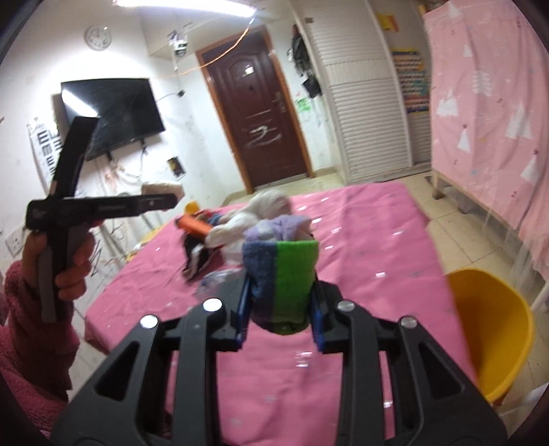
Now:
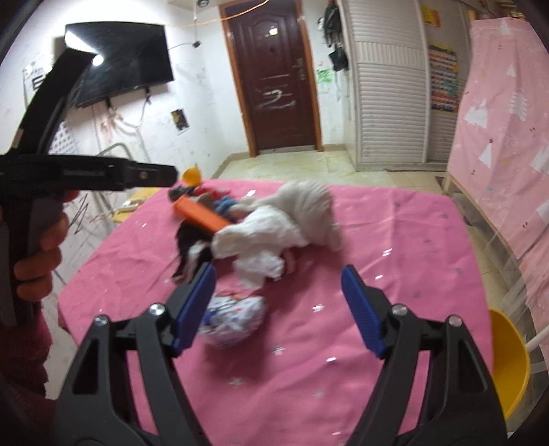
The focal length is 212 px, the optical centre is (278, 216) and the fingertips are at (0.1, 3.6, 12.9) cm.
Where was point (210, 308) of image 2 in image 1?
[204, 279]
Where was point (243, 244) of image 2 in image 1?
[226, 236]
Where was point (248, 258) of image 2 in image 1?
[230, 244]
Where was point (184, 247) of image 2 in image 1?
[189, 251]
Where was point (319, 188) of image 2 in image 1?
[276, 193]
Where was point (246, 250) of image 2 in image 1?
[229, 240]
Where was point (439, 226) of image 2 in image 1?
[386, 204]
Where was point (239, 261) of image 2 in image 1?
[225, 247]
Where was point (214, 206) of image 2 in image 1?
[208, 221]
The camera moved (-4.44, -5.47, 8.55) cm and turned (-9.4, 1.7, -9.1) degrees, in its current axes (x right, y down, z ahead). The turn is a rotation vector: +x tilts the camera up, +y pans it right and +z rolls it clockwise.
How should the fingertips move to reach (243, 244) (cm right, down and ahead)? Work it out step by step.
Match in image 1: (226, 236)
Lens distortion: small
With the camera's turn undone = (226, 236) rotated by (9.4, -1.7, 9.1) degrees = (219, 192)
Disparity in y = 192 - 244 = -52 px
Pixels from centre = 192 - 216 = -24 px
Depth = (focal length * move down - pixels from centre * move ahead) / disparity = (212 * (-5.47) - (-24) * 8.55) / (-52) = (-1159.64 - (-205.2)) / (-52) = -954.44 / (-52) = 18.4 cm
Right of the camera = (x - centre x) * depth / focal length = (243 - 278) * 18.4 / 212 = -3.0 cm
Down from the camera = (y - centre y) * depth / focal length = (244 - 216) * 18.4 / 212 = 2.4 cm
Offset = (right, down, depth) - fingertips = (-3.0, 2.4, 18.4) - (0.1, 3.6, 12.9) = (-3.1, -1.2, 5.5) cm
Between the fingers? no
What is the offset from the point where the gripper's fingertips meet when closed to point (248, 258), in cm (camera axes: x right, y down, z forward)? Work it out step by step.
Match in image 1: (230, 244)
Lens distortion: small
With the camera's turn undone = (230, 244) rotated by (9.4, -1.7, 9.1) degrees = (223, 201)
Disparity in y = 201 - 258 = -57 px
Pixels from centre = 201 - 216 = -15 px
Depth = (focal length * move down - pixels from centre * move ahead) / disparity = (212 * (-5.47) - (-15) * 8.55) / (-57) = (-1159.64 - (-128.25)) / (-57) = -1031.39 / (-57) = 18.1 cm
Right of the camera = (x - centre x) * depth / focal length = (248 - 278) * 18.1 / 212 = -2.6 cm
Down from the camera = (y - centre y) * depth / focal length = (258 - 216) * 18.1 / 212 = 3.6 cm
Offset = (right, down, depth) - fingertips = (-2.6, 3.6, 18.1) - (0.1, 3.6, 12.9) = (-2.7, 0.0, 5.2) cm
Between the fingers? no
